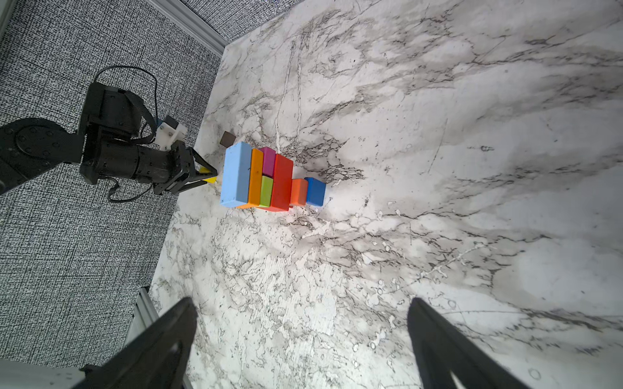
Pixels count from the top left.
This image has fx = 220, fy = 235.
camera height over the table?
9.1 inches
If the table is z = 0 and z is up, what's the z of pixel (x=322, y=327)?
0.0 inches
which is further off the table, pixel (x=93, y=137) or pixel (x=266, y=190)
pixel (x=93, y=137)
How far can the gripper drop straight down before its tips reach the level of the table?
6.0 inches
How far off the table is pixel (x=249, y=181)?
4.1 inches
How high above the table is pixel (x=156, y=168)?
4.9 inches
